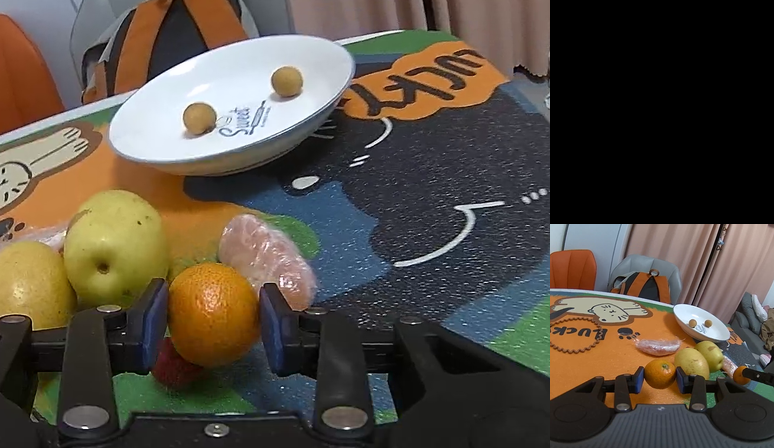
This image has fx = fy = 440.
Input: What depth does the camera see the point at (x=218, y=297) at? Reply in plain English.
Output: Seen from the camera, the point at (x=218, y=297) lies at a depth of 13.5 cm.
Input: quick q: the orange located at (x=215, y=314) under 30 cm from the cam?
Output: Yes.
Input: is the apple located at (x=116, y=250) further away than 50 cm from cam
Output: No.
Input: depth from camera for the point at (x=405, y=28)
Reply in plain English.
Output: From the lens, the point at (x=405, y=28) is about 143.5 cm away.
